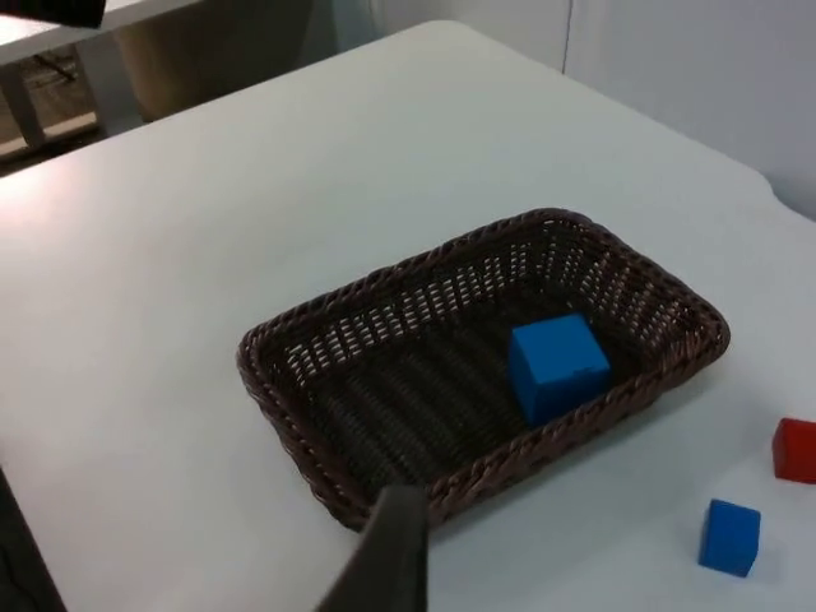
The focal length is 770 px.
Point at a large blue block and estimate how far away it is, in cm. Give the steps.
Pixel: (557, 365)
Edges: (511, 384), (599, 343)
Span in pixels = √((599 - 511)² + (384 - 343)²) = 97 px
Physical span ≈ 6.8 cm
Distance from the camera = focal length × physical span / span in pixels = 770 × 6.8 / 97 = 54.0 cm
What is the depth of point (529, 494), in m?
0.508
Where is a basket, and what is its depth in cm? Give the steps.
Pixel: (397, 279)
Edges: (430, 252), (545, 465)
Span in pixels = √((545 - 430)² + (465 - 252)²) = 242 px
Physical span ≈ 17.8 cm
Distance from the camera = focal length × physical span / span in pixels = 770 × 17.8 / 242 = 56.6 cm
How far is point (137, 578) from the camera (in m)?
0.473
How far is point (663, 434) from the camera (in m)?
0.540
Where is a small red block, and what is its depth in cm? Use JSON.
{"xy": [793, 449], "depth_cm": 49.6}
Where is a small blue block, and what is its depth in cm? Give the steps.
Pixel: (729, 537)
Edges: (722, 571), (738, 505)
Span in pixels = √((738 - 722)² + (571 - 505)²) = 68 px
Physical span ≈ 4.1 cm
Distance from the camera = focal length × physical span / span in pixels = 770 × 4.1 / 68 = 46.4 cm
